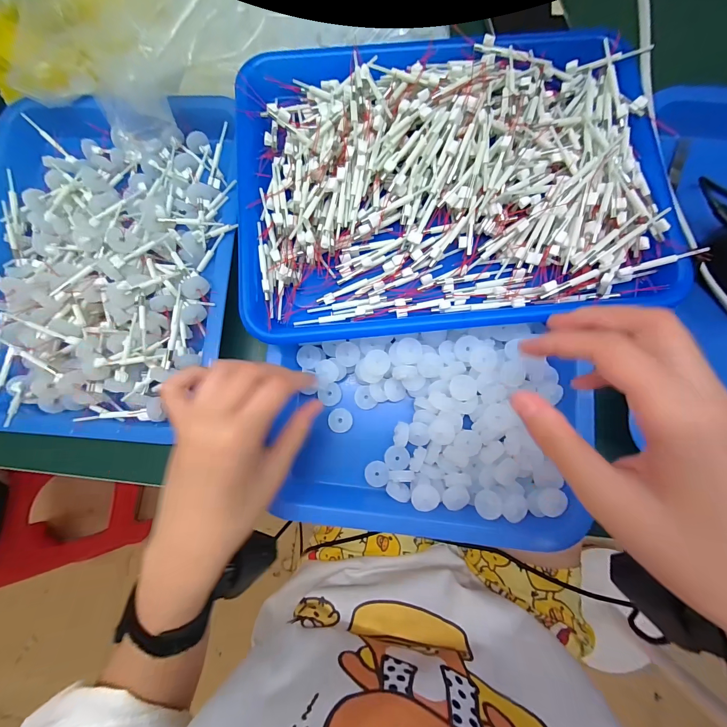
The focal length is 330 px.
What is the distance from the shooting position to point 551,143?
0.813 ft

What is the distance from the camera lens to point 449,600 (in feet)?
1.18

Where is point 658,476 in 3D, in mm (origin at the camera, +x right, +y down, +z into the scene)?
(116, 45, 129)

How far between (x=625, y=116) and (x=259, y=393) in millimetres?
347

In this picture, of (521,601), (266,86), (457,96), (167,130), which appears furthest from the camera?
(521,601)

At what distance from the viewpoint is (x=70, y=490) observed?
1.20 metres

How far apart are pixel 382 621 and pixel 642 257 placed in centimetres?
41.7

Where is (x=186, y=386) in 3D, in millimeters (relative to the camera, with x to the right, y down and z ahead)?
(-116, 15, 213)

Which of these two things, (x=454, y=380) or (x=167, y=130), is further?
(x=167, y=130)

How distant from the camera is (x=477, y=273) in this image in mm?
260

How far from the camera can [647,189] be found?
248 millimetres

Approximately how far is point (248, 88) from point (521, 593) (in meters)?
0.59

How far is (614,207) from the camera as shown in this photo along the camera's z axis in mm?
244

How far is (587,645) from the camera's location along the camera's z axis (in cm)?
39.7

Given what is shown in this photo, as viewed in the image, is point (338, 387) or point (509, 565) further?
point (509, 565)

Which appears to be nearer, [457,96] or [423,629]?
[457,96]

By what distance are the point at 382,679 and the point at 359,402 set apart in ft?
0.71

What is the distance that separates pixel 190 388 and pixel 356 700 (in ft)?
0.82

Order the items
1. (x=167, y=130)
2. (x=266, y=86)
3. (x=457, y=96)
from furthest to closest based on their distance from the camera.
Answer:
(x=167, y=130)
(x=266, y=86)
(x=457, y=96)

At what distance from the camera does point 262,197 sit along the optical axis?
0.859ft

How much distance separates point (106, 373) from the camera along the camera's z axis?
274 mm

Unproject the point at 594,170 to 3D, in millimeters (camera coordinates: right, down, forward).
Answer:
(167, -140, 237)

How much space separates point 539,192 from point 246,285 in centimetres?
23.4
